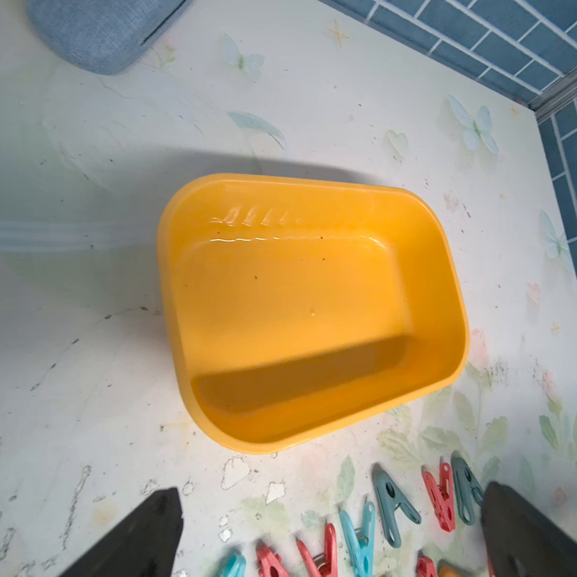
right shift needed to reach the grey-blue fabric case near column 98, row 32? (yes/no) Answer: no
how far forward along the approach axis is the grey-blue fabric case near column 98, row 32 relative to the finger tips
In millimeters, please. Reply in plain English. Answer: Along the gripper's pointing direction, the grey-blue fabric case near column 98, row 32 lies ahead of the fingertips by 210 millimeters.
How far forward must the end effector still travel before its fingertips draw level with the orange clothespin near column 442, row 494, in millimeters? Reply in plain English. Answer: To be level with the orange clothespin near column 442, row 494, the gripper must still advance 147 millimeters.
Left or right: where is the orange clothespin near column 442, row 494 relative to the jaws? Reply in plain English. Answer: To line up with the orange clothespin near column 442, row 494, the gripper must shift right.
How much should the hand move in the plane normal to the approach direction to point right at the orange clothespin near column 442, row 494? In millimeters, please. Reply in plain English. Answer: The sideways and vertical offset from the gripper's axis to the orange clothespin near column 442, row 494 is 111 millimeters to the right and 214 millimeters down.
